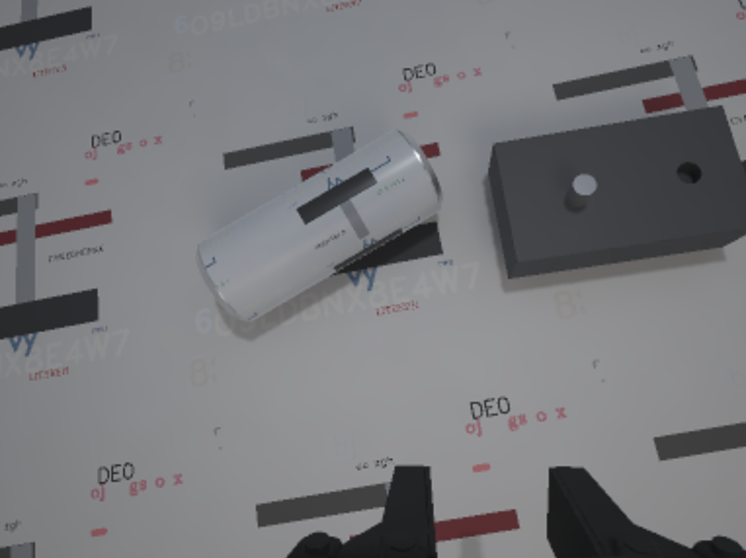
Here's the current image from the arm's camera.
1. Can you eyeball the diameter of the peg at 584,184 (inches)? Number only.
0.4
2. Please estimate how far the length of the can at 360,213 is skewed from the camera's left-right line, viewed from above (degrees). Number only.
29
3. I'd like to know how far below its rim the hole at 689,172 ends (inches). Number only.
0.4
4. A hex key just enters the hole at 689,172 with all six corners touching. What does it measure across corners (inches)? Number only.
0.5
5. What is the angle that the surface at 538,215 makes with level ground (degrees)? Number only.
0
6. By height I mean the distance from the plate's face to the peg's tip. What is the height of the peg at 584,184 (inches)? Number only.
0.6
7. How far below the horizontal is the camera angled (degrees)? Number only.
74
